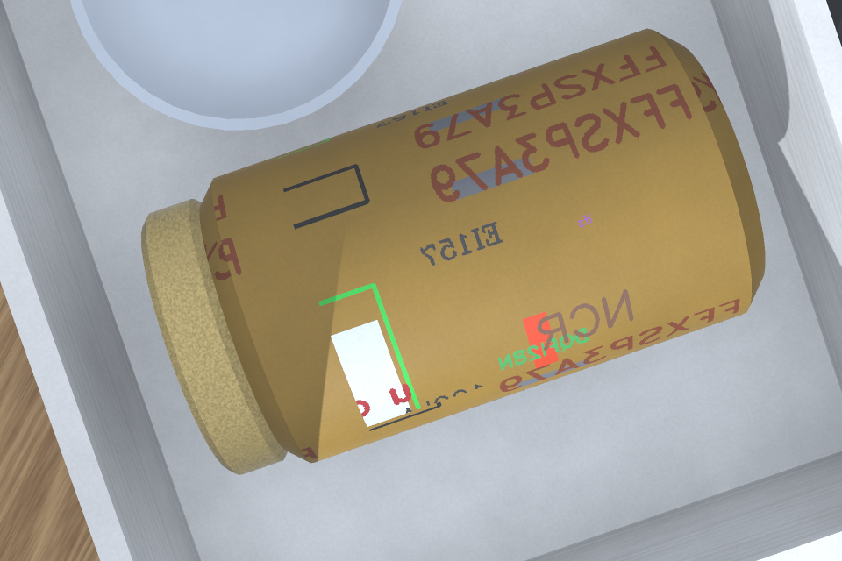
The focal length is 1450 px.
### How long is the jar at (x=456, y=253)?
Looks like 0.140 m.

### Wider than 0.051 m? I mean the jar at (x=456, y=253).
Yes.

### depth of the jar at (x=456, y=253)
The jar at (x=456, y=253) sits about 0.331 m away.

